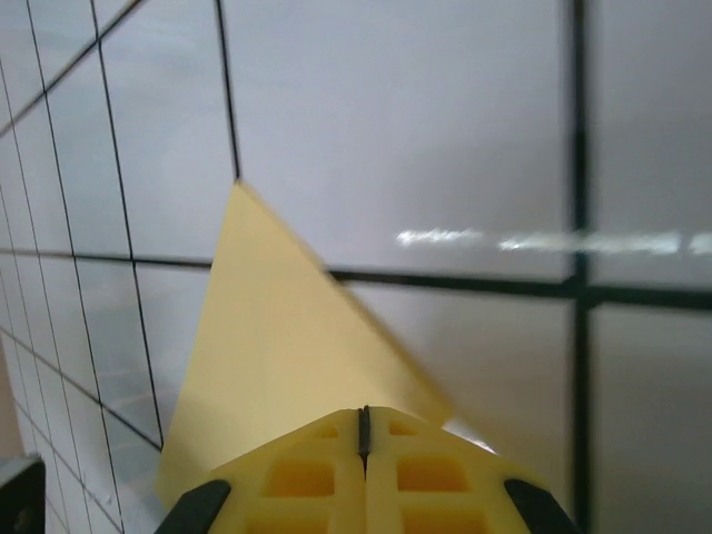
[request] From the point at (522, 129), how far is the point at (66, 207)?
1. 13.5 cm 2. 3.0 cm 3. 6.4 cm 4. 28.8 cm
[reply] 4.
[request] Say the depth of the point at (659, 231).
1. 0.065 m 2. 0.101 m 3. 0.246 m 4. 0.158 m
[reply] 1.
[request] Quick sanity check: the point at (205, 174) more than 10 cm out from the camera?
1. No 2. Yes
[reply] 2.
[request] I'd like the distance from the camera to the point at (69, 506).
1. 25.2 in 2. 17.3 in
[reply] 2.
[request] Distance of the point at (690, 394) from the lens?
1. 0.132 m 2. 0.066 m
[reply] 2.
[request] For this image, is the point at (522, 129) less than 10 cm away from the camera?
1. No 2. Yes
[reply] 2.
